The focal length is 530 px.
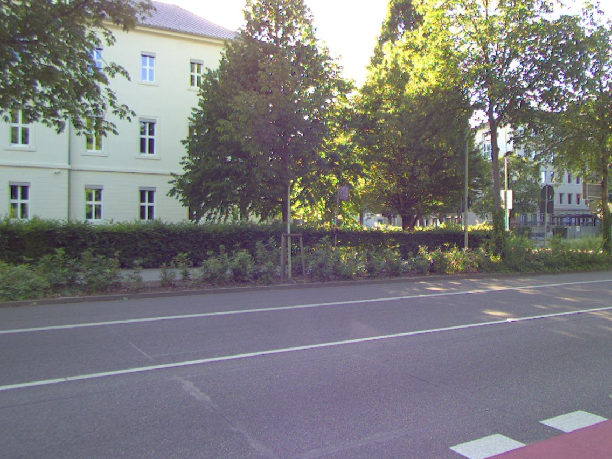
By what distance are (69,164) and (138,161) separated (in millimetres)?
3818

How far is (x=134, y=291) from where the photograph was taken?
11.9m

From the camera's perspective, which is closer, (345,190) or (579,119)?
(579,119)

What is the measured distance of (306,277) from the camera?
47.3 feet

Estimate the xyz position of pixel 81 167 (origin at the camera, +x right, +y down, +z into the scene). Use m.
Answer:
(-12.98, -3.49, 31.08)

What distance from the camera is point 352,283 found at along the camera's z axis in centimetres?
1377

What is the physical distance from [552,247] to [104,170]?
2467 centimetres

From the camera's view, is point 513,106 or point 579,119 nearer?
point 513,106

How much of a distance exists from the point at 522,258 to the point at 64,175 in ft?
80.6

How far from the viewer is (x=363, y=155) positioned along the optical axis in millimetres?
23472

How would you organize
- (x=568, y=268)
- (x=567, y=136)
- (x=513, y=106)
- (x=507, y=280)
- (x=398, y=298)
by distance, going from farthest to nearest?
(x=567, y=136) > (x=568, y=268) > (x=513, y=106) > (x=507, y=280) > (x=398, y=298)

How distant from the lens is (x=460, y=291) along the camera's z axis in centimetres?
1176

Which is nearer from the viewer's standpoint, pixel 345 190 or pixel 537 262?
pixel 537 262

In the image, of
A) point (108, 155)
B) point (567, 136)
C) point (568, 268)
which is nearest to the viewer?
point (568, 268)

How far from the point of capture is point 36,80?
1149 centimetres

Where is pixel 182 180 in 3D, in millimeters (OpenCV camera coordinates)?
(-5485, -2127, 23824)

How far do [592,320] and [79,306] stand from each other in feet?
28.9

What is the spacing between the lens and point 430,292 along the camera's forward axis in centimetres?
1162

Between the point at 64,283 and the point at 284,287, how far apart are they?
16.4 ft

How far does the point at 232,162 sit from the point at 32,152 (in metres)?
14.2

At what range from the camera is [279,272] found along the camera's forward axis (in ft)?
49.6

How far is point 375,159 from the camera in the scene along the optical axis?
27239mm

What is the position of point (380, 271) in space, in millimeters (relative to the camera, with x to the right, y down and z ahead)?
(2278, 1222, 16153)
